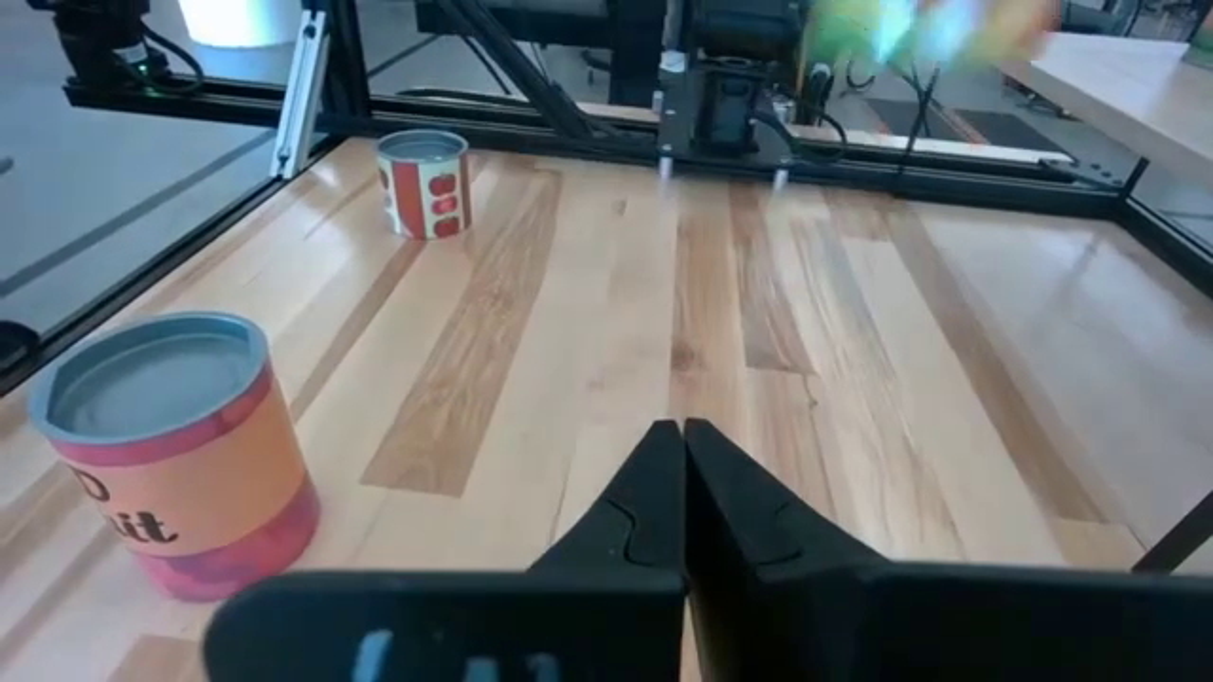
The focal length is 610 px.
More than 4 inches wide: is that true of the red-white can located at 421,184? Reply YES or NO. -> NO
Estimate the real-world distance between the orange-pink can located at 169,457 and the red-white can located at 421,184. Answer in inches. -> 11.0 inches
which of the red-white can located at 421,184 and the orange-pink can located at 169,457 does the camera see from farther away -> The red-white can
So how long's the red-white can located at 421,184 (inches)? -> 3.3 inches
